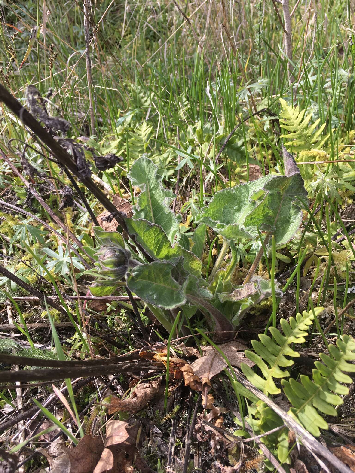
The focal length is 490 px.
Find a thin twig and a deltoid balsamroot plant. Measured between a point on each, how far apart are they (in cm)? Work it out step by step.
Thin twig: at (137, 315), depth ≈ 49.8 cm
Deltoid balsamroot plant: at (186, 255), depth ≈ 46.7 cm
Difference across the image ≈ 8.1 cm
Depth difference = 49.8 − 46.7 = 3.1 cm
Distance = √(difference across the image² + depth difference²) = √(8.1² + 3.1²) = 8.7 cm
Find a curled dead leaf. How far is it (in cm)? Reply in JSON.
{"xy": [218, 361], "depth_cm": 47.4}
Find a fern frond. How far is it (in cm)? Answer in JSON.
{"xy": [277, 352], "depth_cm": 43.0}
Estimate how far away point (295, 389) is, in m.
0.401
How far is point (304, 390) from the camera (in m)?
0.403
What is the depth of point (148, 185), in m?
0.509
